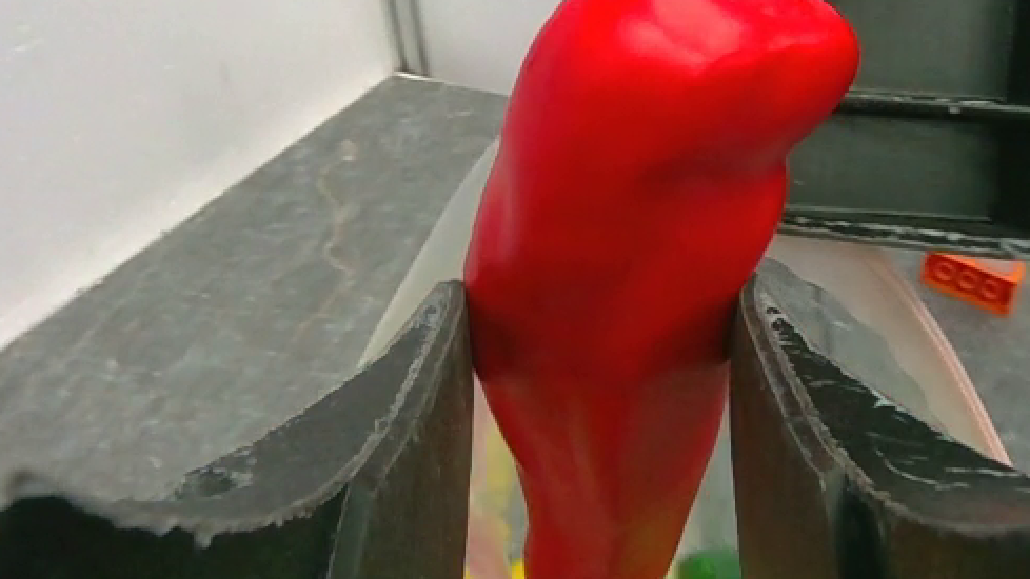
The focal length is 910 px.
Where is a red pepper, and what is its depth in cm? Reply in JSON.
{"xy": [687, 70], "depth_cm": 10.4}
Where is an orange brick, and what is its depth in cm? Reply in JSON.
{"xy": [980, 281], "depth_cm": 61.2}
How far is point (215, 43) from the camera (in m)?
0.757
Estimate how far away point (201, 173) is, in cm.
77.0
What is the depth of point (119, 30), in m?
0.678
